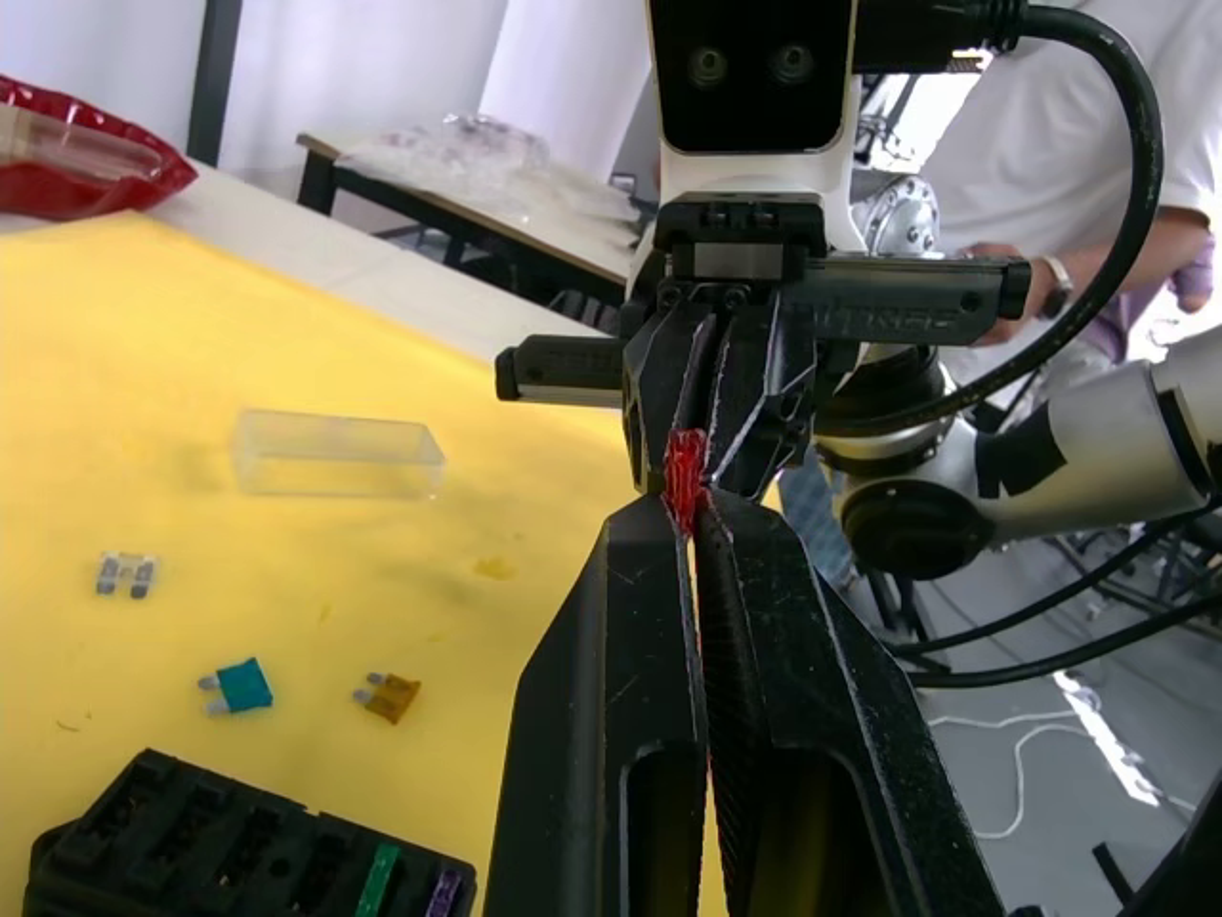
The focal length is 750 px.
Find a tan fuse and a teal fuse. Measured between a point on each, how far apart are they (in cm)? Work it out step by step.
Tan fuse: pixel (386, 698), depth ≈ 26.2 cm
Teal fuse: pixel (239, 684), depth ≈ 24.5 cm
Gap across the image ≈ 4.4 cm
Depth gap = 26.2 - 24.5 = 1.7 cm
Distance = sqrt(gap across the image^2 + depth gap^2) = sqrt(4.4^2 + 1.7^2) = 4.7 cm
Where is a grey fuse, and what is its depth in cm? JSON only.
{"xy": [126, 570], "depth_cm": 27.0}
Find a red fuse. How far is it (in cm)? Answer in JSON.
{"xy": [682, 476], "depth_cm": 9.8}
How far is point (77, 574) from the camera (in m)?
0.263
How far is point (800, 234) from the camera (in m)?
0.157
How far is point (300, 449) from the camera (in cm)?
36.3
